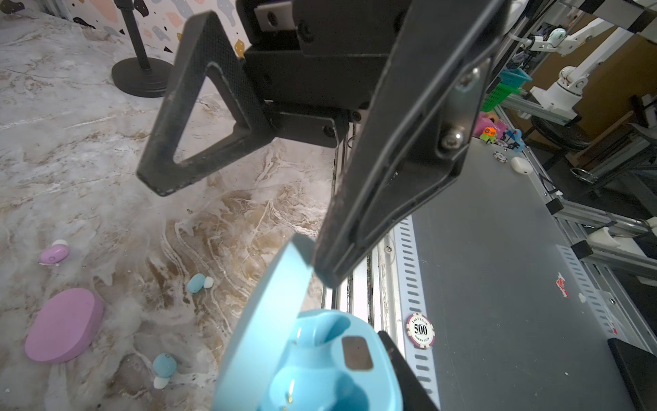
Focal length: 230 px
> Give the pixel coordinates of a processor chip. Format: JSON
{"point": null}
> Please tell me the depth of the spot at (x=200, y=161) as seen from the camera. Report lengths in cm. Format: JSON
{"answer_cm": 11.6}
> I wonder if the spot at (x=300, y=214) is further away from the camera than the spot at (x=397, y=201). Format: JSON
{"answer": true}
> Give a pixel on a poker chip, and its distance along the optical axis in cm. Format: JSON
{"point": [420, 329], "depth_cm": 30.9}
